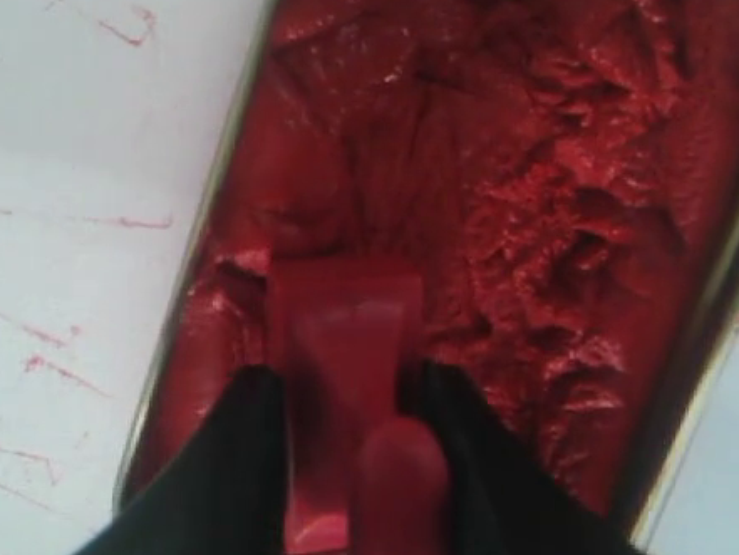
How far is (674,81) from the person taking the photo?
142 millimetres

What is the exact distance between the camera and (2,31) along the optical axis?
0.136 m

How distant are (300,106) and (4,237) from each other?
5.9 cm

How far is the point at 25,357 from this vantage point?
0.152 metres

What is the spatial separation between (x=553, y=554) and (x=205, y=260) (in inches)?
3.34

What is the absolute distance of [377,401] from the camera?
10.5 cm

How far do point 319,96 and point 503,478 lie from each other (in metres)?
0.075

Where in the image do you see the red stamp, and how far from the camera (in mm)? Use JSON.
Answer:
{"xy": [346, 344], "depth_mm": 110}

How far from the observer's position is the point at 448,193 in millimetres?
143

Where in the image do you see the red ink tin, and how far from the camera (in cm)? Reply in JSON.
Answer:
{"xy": [557, 176], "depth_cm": 14.4}

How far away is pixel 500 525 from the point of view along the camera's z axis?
0.077m

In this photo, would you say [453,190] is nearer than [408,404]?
No

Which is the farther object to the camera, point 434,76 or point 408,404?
point 434,76

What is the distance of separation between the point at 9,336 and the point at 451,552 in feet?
0.349

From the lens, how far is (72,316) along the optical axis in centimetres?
15.1

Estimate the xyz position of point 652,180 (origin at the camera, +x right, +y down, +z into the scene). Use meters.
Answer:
(0.049, -0.017, 0.146)

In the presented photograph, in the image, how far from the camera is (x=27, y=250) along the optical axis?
0.147 meters

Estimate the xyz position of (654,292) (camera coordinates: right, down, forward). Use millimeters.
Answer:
(51, 2, 151)
